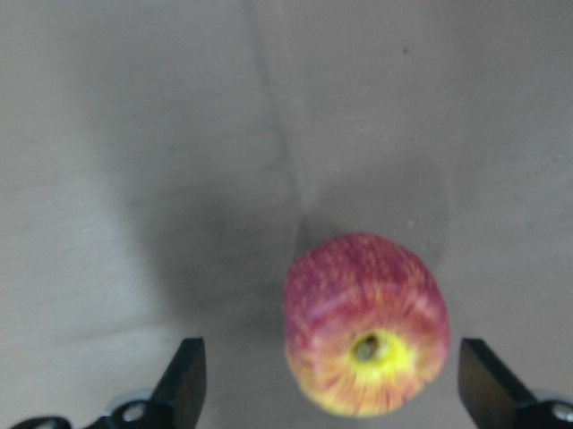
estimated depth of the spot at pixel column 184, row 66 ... 18.0 cm
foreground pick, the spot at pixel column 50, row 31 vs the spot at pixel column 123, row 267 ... The spot at pixel column 50, row 31
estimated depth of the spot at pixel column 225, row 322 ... 21.2 cm
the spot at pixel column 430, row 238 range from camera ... 19.8 cm
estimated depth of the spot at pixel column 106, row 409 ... 22.7 cm
